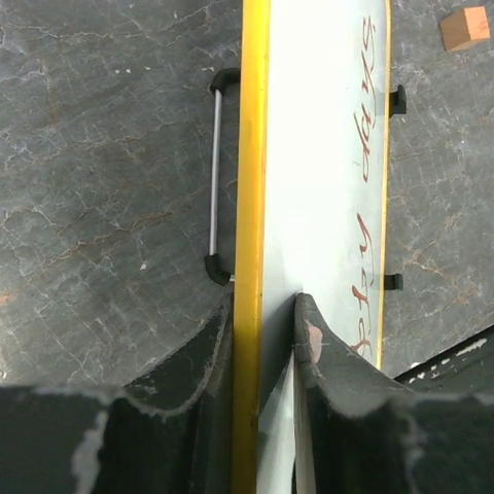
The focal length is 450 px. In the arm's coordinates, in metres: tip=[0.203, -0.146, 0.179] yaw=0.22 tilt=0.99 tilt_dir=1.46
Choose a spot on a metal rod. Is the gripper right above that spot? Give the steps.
Metal rod: pixel (216, 131)
Where the gripper would land: (155, 283)
Offset right in the picture: about 0.044 m
Offset up in the picture: about 0.110 m
Picture right, in the arm's axes = (cos(yaw), sin(yaw)) = (cos(0.22), sin(0.22)) = (0.976, 0.218)
Picture up, in the arm's axes = (-sin(yaw), cos(yaw)) = (-0.218, 0.976)
Move = offset right * picture right + offset up * picture up = 0.044 * (0.976, 0.218) + 0.110 * (-0.218, 0.976) = (0.019, 0.117) m
Goal = tip + move = (0.203, -0.146) + (0.019, 0.117) = (0.222, -0.029) m
Length of the move = sqrt(0.019^2 + 0.117^2) = 0.119 m
Lined up (within 0.02 m)? 0.119 >= 0.02, so no
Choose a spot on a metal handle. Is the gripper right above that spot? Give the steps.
Metal handle: pixel (225, 77)
Where the gripper would land: (155, 283)
Offset right in the picture: about 0.050 m
Offset up in the picture: about 0.150 m
Picture right, in the arm's axes = (cos(yaw), sin(yaw)) = (cos(0.22), sin(0.22)) = (0.976, 0.218)
Picture up, in the arm's axes = (-sin(yaw), cos(yaw)) = (-0.218, 0.976)
Move = offset right * picture right + offset up * picture up = 0.050 * (0.976, 0.218) + 0.150 * (-0.218, 0.976) = (0.016, 0.157) m
Goal = tip + move = (0.203, -0.146) + (0.016, 0.157) = (0.219, 0.011) m
Length of the move = sqrt(0.016^2 + 0.157^2) = 0.158 m
Lined up (within 0.02 m)? 0.158 >= 0.02, so no
